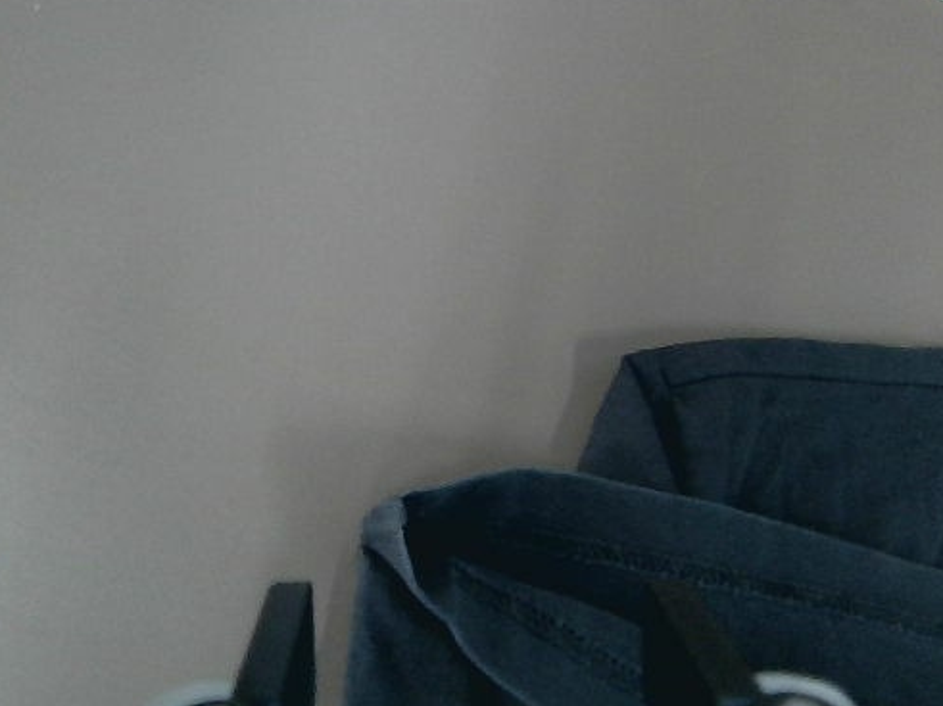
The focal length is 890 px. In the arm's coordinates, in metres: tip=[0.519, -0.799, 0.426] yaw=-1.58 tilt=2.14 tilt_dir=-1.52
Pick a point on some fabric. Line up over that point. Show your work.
Fabric: pixel (828, 490)
Going straight down, the gripper lands at: (482, 615)
Offset right in the image ≈ 0.149 m
Offset up in the image ≈ 0.018 m
Image right, in the arm's axes = (cos(yaw), sin(yaw)) = (cos(-1.58), sin(-1.58)) = (-0.009, -1.000)
Image up, in the arm's axes = (-sin(yaw), cos(yaw)) = (1.000, -0.009)
Move = offset right × image right + offset up × image up = 0.149 × (-0.009, -1.000) + 0.018 × (1.000, -0.009) = (0.017, -0.149) m
New position = tip + move = (0.519, -0.799) + (0.017, -0.149) = (0.536, -0.948) m
Distance to move = √(0.017² + (-0.149)²) = 0.150 m
Lined up already (within 0.02 m)? 0.150 ≥ 0.02, so no
